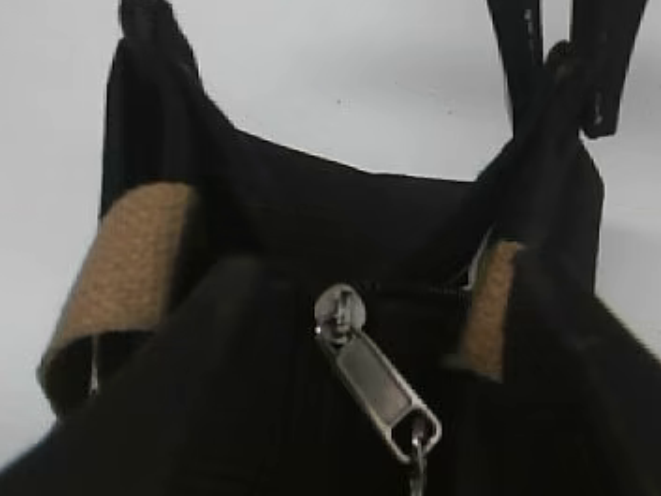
**The surface at (x=268, y=53) and the surface at (x=525, y=367): which of them is farther from the lens?**
The surface at (x=268, y=53)

**What is the depth value of the surface at (x=611, y=253)? (Unit: mm)**
~357 mm

**Distance of the surface at (x=523, y=334) relative to the surface at (x=609, y=231)? (Unit: mm)**
~265 mm

**The surface at (x=60, y=81) — depth? (Unit: mm)**
~375 mm

